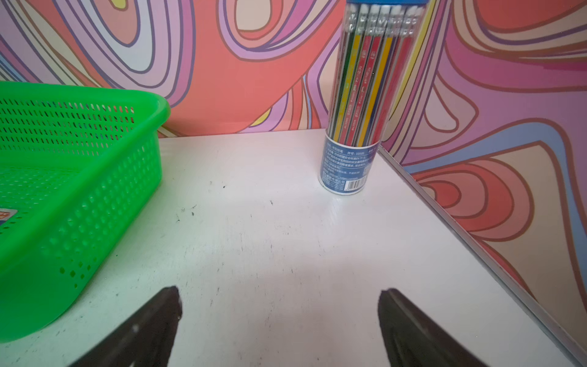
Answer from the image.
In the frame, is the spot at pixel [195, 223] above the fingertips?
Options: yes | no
yes
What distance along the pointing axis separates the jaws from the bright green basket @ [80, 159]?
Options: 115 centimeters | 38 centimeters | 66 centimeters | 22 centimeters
22 centimeters
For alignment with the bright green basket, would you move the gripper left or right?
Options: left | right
left
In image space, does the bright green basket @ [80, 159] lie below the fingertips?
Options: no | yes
no
